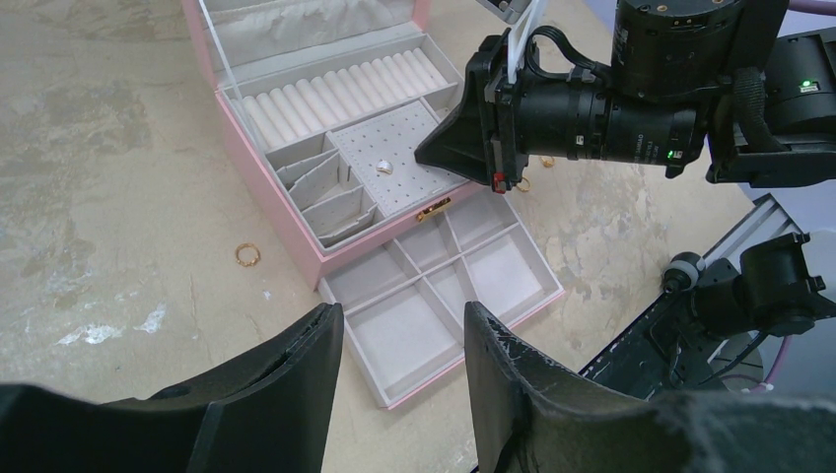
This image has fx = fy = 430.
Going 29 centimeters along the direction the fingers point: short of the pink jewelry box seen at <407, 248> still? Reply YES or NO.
NO

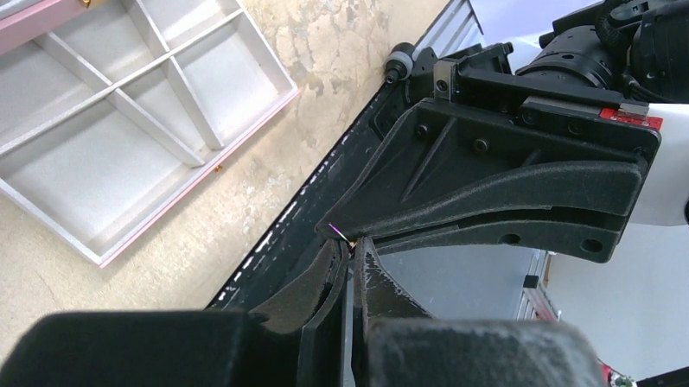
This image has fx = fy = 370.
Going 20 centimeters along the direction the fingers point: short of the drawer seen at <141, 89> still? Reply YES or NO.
NO

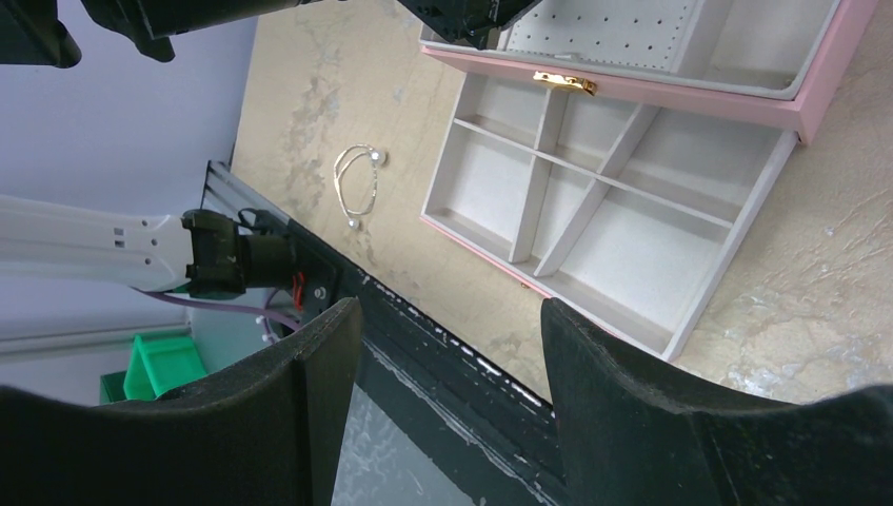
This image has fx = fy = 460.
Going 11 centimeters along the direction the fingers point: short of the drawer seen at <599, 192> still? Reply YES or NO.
YES

